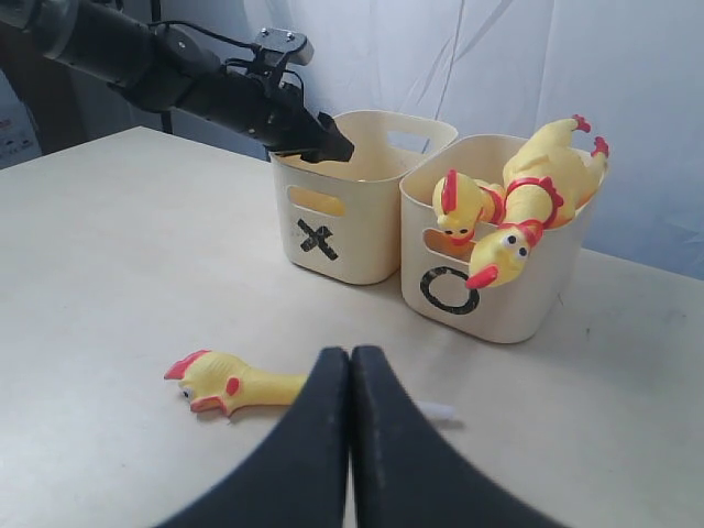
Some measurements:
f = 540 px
[INFO] the point at <391, 463> camera distance (m): 0.073
[INFO] closer to viewer the point at <40, 222> vs the point at <446, 398>: point at <446, 398>
[INFO] the point at <154, 510> vs the point at <619, 394> closest: point at <154, 510>
